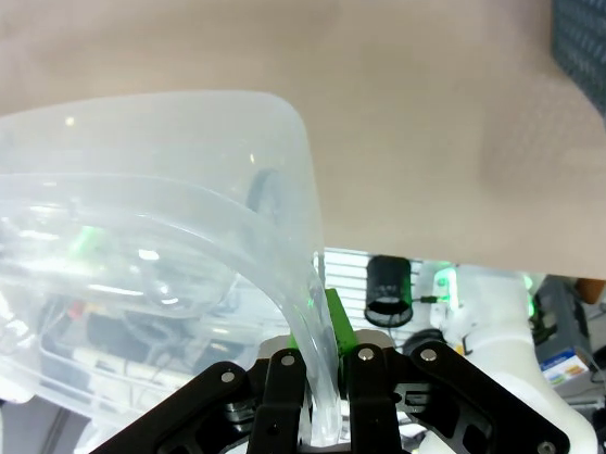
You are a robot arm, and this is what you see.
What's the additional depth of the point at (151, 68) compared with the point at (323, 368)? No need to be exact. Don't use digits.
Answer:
Two hundred thirty-two millimetres
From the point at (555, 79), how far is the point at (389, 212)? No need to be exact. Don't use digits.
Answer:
Two hundred twenty-two millimetres
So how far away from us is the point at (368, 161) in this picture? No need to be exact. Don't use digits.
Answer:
Three hundred eighty-two millimetres
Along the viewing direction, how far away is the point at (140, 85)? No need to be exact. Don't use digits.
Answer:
Three hundred sixty-one millimetres
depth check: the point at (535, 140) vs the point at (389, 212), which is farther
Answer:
The point at (389, 212)
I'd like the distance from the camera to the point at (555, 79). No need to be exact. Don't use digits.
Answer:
Two hundred eighty-eight millimetres
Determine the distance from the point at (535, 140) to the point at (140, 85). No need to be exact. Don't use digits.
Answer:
Three hundred ninety-nine millimetres
